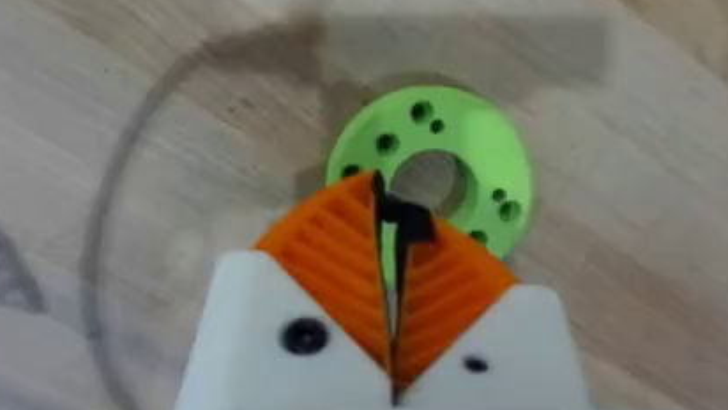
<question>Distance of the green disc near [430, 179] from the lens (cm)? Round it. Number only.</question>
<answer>28</answer>
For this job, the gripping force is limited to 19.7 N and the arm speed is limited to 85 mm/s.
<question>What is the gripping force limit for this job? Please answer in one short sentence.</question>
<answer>The gripping force limit is 19.7 N.</answer>
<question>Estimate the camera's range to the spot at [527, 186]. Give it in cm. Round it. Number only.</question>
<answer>27</answer>
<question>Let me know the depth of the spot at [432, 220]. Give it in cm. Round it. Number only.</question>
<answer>18</answer>
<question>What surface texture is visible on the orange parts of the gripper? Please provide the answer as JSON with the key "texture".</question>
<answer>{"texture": "parallel ridges"}</answer>
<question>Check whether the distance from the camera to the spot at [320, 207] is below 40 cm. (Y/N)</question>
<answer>Y</answer>
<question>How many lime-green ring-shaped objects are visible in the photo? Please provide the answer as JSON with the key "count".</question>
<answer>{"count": 1}</answer>
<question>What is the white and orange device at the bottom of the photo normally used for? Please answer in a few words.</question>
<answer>Gripping and holding objects</answer>
